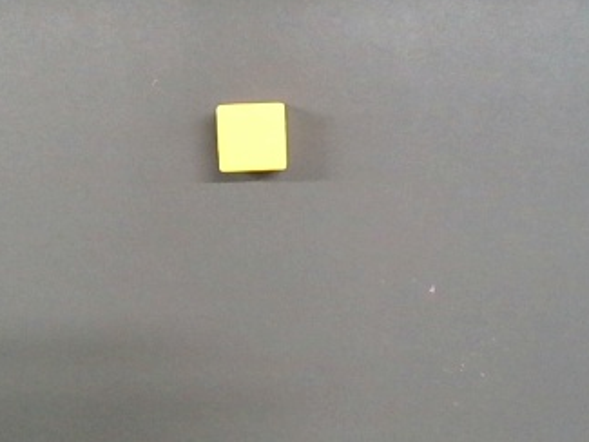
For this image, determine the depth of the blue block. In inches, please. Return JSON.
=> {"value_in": null}
What's the z-distance of the spot at column 526, row 287 from the camera? In inches, please. Return JSON.
=> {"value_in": 23.3}
depth from camera for the block
In inches, please. Return JSON.
=> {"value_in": 20.4}
